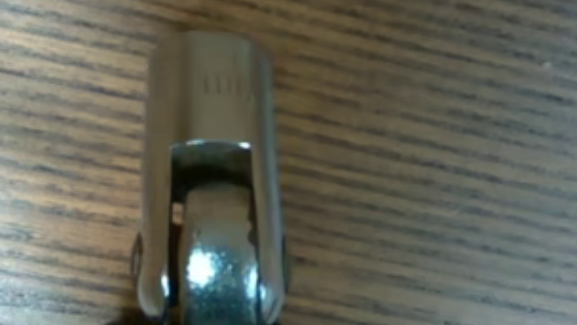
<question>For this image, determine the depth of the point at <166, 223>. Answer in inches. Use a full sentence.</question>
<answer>From where the picture was taken, the point at <166, 223> is about 2.5 inches away.</answer>
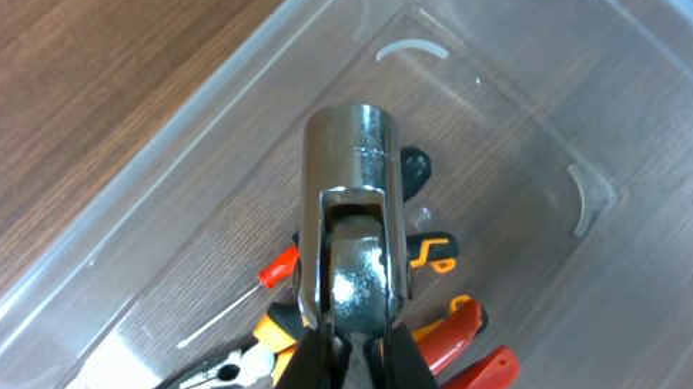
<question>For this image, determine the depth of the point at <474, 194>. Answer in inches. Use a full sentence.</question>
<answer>From where the picture was taken, the point at <474, 194> is about 9.5 inches away.</answer>
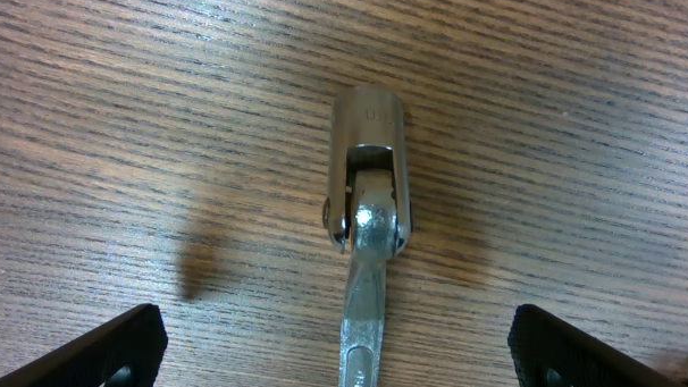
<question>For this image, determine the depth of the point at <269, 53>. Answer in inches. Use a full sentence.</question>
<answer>From where the picture was taken, the point at <269, 53> is about 3.3 inches away.</answer>
